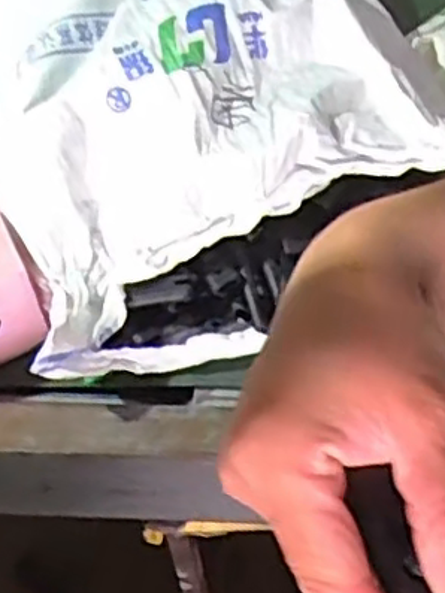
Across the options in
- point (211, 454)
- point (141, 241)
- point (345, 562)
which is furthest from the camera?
point (141, 241)

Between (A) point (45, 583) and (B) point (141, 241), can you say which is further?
(A) point (45, 583)

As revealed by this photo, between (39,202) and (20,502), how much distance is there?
0.252 meters

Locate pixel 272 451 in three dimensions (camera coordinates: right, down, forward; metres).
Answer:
(0.013, 0.042, 0.232)

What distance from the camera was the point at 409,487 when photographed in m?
0.238

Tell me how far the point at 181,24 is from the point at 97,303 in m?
0.241

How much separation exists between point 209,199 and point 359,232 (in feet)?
1.414

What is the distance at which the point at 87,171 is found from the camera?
70.0 cm

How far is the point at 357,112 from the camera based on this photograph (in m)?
0.750

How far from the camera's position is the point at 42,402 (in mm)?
687

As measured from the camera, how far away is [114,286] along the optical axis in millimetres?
691

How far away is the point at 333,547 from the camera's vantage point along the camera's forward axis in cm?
22.8

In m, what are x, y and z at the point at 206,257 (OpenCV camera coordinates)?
(-0.013, -0.031, 0.718)

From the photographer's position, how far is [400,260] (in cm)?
27.5

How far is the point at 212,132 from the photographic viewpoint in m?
0.702

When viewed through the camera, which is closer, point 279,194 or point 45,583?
point 279,194

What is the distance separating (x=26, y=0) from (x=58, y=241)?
336 mm

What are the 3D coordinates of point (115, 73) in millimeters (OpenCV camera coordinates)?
(-85, -176, 702)

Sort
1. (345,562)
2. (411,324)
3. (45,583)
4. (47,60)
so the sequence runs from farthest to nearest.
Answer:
1. (45,583)
2. (47,60)
3. (411,324)
4. (345,562)

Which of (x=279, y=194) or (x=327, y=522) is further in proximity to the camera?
(x=279, y=194)

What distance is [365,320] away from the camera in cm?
25.0

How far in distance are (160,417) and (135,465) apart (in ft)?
0.134

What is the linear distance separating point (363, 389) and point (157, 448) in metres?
0.417
